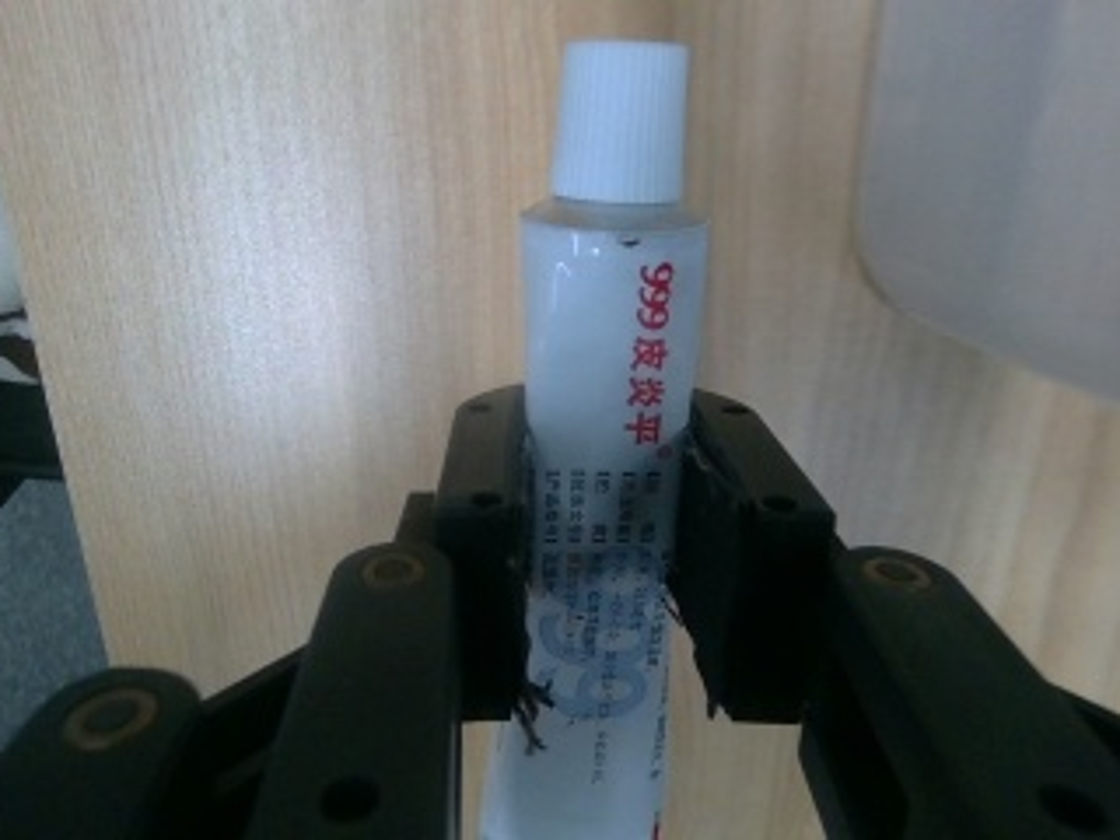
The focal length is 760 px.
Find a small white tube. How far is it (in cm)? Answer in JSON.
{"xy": [610, 236], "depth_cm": 8.0}
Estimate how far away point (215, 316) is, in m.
0.164
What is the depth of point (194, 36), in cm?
14.7
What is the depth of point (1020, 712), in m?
0.055
